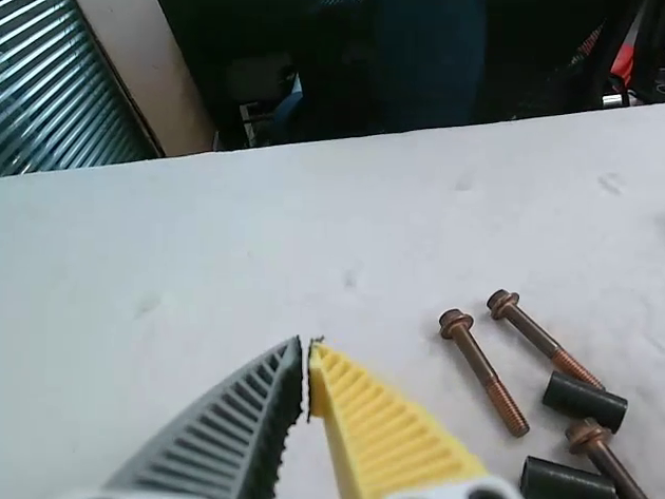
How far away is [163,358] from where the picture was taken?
0.911ft

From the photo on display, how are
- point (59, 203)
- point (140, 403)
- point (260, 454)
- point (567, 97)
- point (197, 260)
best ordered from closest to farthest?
point (260, 454) → point (140, 403) → point (197, 260) → point (59, 203) → point (567, 97)

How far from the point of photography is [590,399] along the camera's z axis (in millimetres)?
210

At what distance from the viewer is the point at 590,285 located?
265 millimetres

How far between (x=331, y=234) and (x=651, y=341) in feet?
0.631

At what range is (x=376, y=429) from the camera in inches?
3.76

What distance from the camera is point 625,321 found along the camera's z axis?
246 mm

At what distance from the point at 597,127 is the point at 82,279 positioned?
1.302 ft

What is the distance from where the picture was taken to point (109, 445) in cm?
24.3

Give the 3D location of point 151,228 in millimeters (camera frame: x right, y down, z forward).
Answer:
(-139, -16, 368)

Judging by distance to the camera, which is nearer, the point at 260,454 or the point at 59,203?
the point at 260,454

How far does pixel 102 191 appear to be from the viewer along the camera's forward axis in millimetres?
418

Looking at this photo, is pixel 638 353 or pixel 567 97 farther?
pixel 567 97

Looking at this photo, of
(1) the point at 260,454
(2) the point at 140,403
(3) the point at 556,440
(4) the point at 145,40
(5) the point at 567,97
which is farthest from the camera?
(4) the point at 145,40

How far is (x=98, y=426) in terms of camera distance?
252 mm

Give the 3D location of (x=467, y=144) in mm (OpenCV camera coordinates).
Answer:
(106, -83, 376)

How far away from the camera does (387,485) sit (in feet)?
0.271

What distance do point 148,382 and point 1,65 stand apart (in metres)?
1.033

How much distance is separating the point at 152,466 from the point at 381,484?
0.040 metres

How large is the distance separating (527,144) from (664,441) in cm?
22.9

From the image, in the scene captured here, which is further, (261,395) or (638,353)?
(638,353)

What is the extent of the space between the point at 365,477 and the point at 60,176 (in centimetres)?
45.9

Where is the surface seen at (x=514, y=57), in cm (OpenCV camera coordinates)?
(24.8, -26.2, 65.4)
